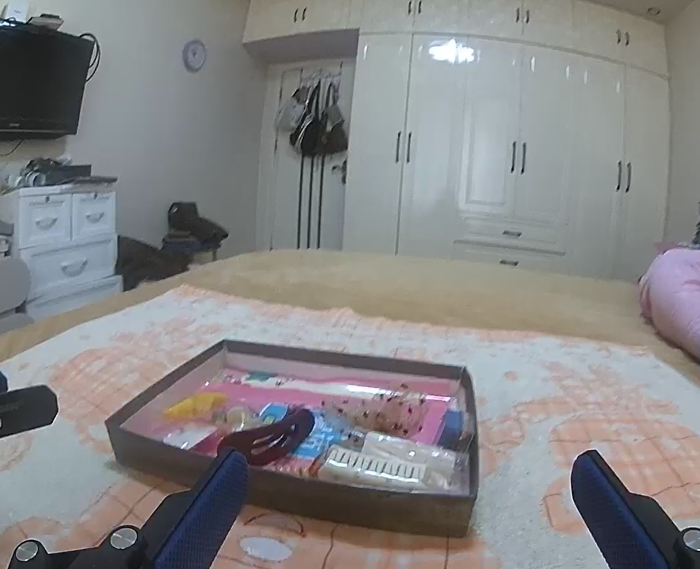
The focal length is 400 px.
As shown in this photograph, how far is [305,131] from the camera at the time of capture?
10.867ft

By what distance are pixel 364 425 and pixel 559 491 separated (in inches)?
6.67

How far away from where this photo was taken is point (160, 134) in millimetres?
2241

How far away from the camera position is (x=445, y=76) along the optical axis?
100.05 inches

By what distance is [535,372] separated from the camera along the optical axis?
19.24 inches

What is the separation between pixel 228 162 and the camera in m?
3.065

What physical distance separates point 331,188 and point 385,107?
3.001 feet

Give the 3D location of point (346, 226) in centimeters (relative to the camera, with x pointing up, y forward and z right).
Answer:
(42.4, 289.5, -3.4)

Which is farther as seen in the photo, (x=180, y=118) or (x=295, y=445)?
(x=180, y=118)

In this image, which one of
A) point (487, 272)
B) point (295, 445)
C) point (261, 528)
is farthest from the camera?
point (487, 272)

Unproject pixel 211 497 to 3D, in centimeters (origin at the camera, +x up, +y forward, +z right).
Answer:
(-4.9, 8.2, -3.5)

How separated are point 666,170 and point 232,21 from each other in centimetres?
350.7

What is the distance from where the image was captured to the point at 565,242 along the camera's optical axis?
98.36 inches

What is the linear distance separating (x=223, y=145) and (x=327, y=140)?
87.2cm

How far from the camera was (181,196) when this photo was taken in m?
2.575

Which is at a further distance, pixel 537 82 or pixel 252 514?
pixel 537 82

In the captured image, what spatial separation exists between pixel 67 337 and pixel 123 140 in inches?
74.15

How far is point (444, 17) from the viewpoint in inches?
96.48

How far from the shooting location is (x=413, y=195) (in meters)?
2.744

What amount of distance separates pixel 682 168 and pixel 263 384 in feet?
9.790

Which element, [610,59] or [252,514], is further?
[610,59]

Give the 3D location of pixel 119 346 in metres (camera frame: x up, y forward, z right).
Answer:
(-0.080, 0.543, -0.361)

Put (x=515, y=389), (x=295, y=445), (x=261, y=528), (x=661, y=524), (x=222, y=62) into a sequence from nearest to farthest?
(x=661, y=524) < (x=261, y=528) < (x=295, y=445) < (x=515, y=389) < (x=222, y=62)
